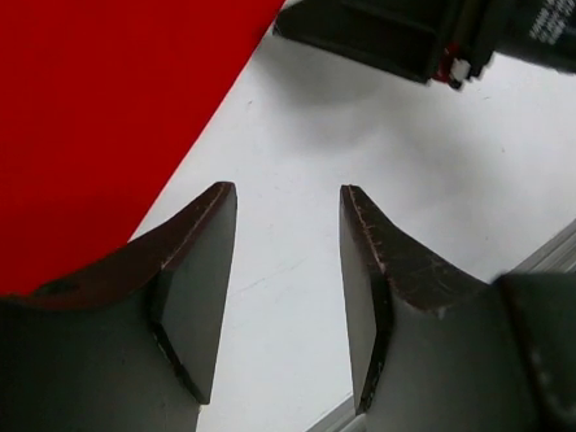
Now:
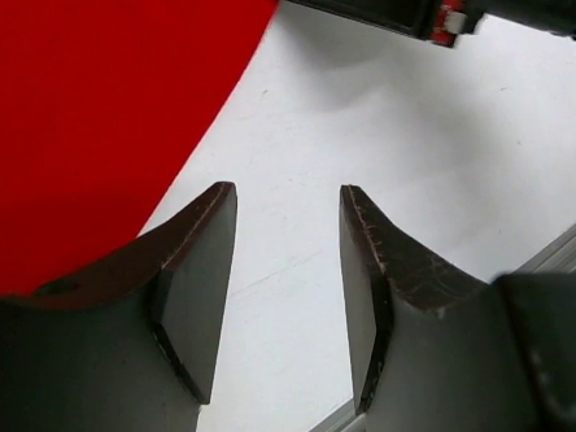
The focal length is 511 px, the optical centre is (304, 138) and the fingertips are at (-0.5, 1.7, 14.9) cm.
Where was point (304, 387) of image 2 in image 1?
[297, 390]
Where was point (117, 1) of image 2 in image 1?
[107, 19]
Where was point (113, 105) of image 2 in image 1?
[103, 117]
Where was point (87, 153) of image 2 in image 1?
[78, 163]
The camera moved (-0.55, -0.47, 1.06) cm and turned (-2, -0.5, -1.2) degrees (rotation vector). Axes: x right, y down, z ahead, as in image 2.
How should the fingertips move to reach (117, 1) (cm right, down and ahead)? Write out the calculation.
Match in image 1: (107, 19)
Lens distortion: small
With the camera's turn undone = (107, 19) rotated by (2, 0.5, 1.2) degrees = (113, -4)
Disparity in y = -4 − 1 = -5 px, too small to triangulate
Estimated depth ≈ 20.6 cm
Right of the camera = (x − centre x) × depth ÷ focal length = (117 − 304) × 20.6 ÷ 511 = -7.5 cm
Down from the camera = (y − centre y) × depth ÷ focal length = (1 − 138) × 20.6 ÷ 511 = -5.5 cm
From the fingertips = (right, down, depth) − fingertips = (-7.5, -5.5, 20.6) − (-0.5, 1.7, 14.9) = (-7.0, -7.2, 5.7) cm
Between the fingers? no
